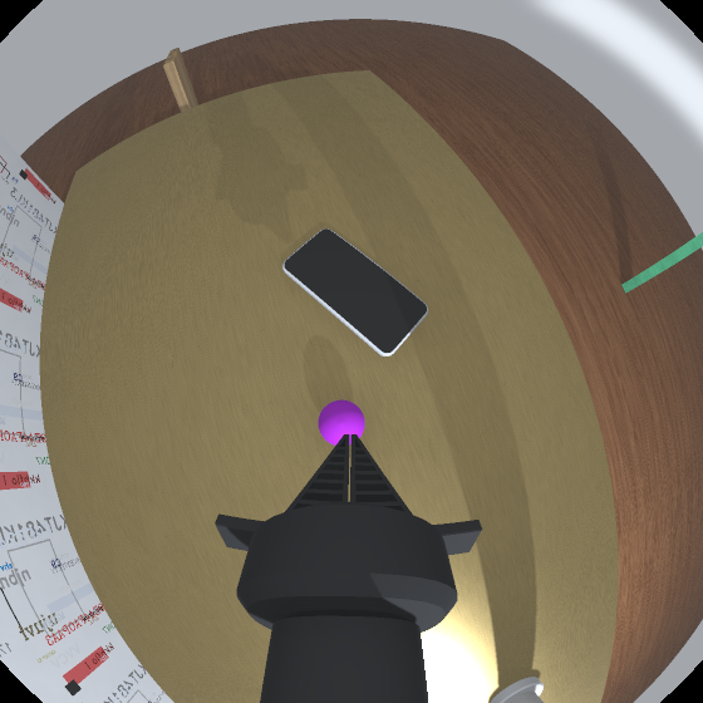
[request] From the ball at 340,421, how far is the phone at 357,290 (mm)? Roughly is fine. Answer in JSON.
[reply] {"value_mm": 132}
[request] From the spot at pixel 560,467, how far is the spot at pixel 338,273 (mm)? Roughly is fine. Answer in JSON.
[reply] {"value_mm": 335}
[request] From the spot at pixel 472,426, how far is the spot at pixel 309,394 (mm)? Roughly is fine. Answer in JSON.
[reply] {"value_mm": 164}
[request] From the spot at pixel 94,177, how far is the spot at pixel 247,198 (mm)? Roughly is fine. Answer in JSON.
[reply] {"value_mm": 408}
